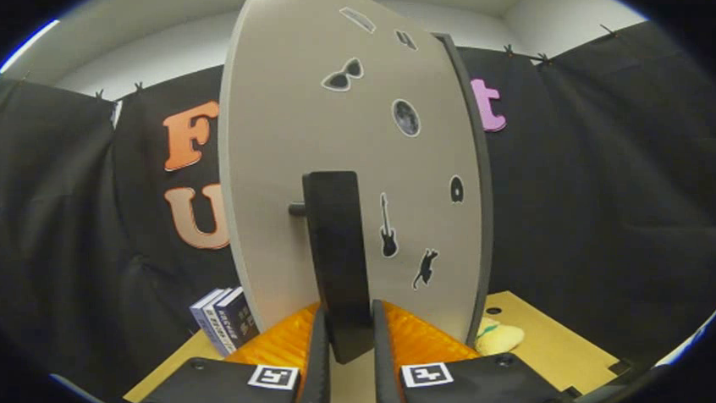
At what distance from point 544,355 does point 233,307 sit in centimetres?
84.8

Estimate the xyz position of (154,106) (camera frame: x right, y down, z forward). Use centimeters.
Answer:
(-101.3, -56.3, 103.0)

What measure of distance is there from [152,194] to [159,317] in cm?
64.9

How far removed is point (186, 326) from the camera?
38.45 inches

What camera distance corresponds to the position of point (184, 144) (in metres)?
0.989

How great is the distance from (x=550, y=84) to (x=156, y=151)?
1.896m

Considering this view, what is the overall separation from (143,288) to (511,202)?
1.651 metres

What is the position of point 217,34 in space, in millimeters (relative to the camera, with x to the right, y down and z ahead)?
(-844, -1182, 1218)

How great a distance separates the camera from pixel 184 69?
3.968 ft

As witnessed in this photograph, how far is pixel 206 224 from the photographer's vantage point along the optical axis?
3.188ft

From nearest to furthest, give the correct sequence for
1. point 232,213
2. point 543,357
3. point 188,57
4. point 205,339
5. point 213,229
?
point 232,213, point 543,357, point 205,339, point 213,229, point 188,57

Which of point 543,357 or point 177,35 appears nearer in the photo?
point 543,357

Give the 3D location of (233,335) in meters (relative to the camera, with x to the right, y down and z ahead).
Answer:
(-0.317, 0.388, 0.573)

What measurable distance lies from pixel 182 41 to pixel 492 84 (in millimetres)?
1835

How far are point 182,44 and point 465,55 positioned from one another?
1669 mm

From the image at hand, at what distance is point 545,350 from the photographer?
519mm

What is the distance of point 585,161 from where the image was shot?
2.932 ft

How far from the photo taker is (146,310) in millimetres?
880

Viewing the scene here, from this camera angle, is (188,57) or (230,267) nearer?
(230,267)

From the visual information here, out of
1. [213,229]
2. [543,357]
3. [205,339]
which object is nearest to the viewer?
[543,357]

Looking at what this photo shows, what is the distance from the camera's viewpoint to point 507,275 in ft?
3.348

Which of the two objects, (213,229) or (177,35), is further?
(177,35)

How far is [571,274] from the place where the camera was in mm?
937
